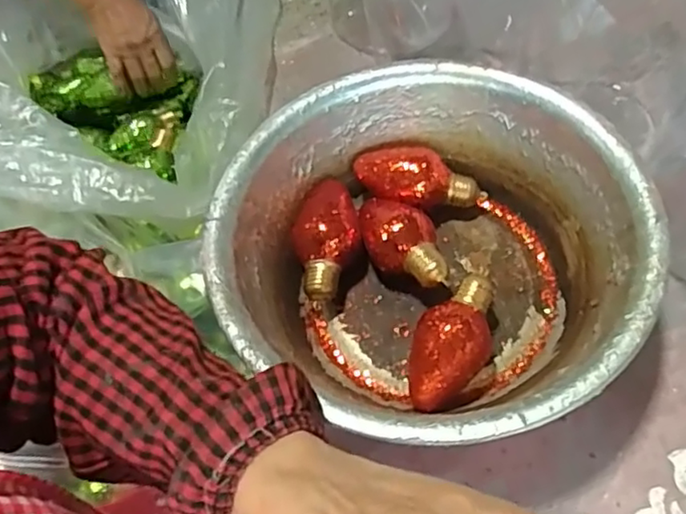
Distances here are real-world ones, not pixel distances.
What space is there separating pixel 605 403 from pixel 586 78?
31.5 centimetres

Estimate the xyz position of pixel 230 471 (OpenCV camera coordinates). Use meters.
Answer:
(-0.046, 0.088, 0.263)

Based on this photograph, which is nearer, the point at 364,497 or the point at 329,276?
the point at 364,497

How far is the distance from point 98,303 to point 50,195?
259 mm

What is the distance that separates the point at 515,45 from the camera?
593 millimetres

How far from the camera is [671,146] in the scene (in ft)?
1.742

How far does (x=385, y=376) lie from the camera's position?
44.9 cm

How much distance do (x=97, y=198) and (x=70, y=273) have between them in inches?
8.71

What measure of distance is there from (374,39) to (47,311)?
0.446 metres

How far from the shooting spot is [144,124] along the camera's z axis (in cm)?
81.6

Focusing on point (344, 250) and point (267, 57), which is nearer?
point (344, 250)

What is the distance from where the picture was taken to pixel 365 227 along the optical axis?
18.37 inches

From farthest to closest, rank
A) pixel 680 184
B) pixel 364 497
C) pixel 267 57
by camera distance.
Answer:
pixel 267 57 → pixel 680 184 → pixel 364 497

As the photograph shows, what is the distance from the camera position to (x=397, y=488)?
26.0cm

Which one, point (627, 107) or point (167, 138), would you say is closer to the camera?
point (627, 107)

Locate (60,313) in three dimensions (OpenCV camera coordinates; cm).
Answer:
(-13.7, 2.8, 31.6)

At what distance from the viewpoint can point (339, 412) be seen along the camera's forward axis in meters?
0.340

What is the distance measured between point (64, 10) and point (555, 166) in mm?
730

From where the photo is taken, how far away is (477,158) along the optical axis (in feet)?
1.688

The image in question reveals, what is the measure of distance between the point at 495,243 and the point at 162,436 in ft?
1.007

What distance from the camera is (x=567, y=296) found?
458 millimetres

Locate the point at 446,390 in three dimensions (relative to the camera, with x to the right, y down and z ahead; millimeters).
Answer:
(67, 87, 407)

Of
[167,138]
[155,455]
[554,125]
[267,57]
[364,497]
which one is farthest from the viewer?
[167,138]
